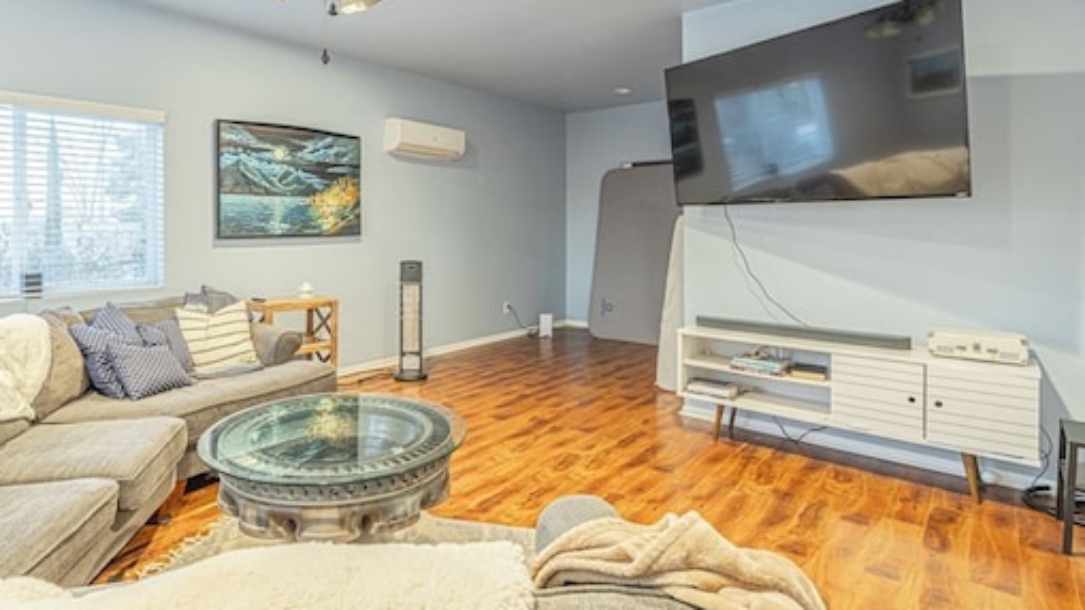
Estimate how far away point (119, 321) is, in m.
2.85
